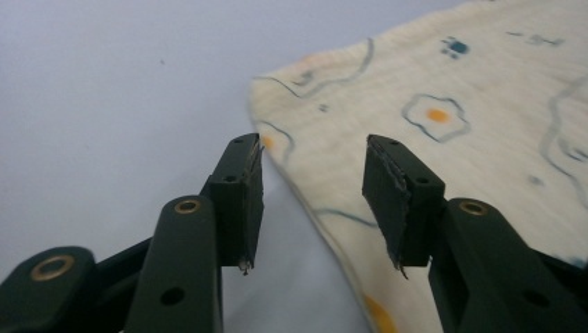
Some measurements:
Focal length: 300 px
what is distance of the spot at pixel x=466, y=244 to the camera
I need it in centimeters.
Answer: ~6.0 centimeters
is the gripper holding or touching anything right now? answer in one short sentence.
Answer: no, its jaws are open and there's nothing held between them.
Is the spot at pixel x=348, y=319 farther from the camera than the spot at pixel x=89, y=46, or is it the other way around?
Answer: the spot at pixel x=89, y=46
Q: distance between the cloth located at x=429, y=125 and the spot at pixel x=89, y=46? I need it in centimeters.
Answer: ~19.4 centimeters
What's the depth of the cloth located at x=429, y=125 in this frame? I need it in centimeters.
Answer: ~14.6 centimeters
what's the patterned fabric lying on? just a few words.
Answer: a plain, pale bluish-grey surface
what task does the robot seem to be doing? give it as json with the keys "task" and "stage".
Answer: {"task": "probably picking up or folding a cloth", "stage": "gripper open near the cloth, not yet grasping"}
